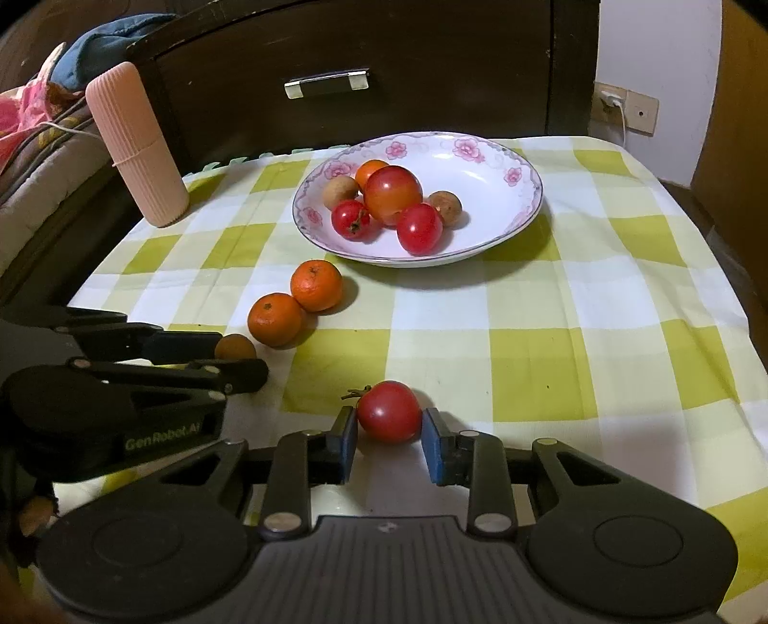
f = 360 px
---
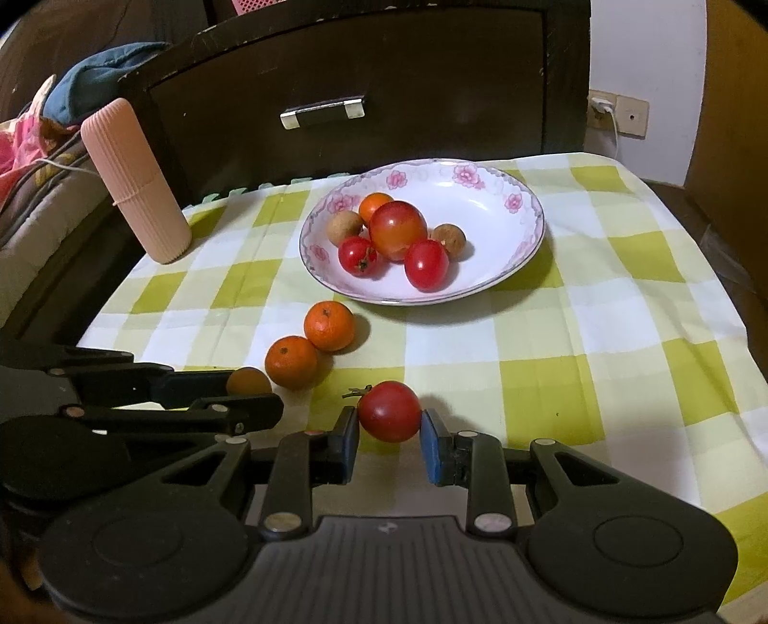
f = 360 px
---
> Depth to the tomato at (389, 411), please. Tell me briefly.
Maybe 14.0 centimetres.
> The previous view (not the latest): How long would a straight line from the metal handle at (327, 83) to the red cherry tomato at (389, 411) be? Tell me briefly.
Just about 33.1 centimetres.
